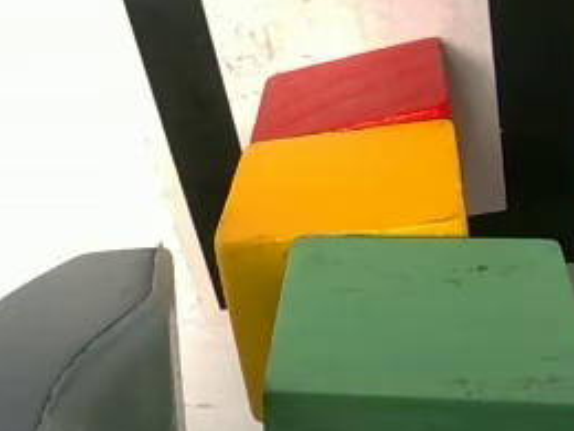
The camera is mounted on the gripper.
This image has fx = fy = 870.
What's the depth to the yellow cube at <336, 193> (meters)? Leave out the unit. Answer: 0.155
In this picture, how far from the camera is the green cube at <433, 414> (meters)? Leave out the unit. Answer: 0.106
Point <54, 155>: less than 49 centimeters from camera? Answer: Yes.
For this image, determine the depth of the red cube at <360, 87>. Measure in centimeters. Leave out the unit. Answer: 19.3
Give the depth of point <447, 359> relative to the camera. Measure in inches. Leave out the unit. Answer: 4.3
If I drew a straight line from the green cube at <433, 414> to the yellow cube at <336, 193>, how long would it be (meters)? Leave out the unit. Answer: 0.057
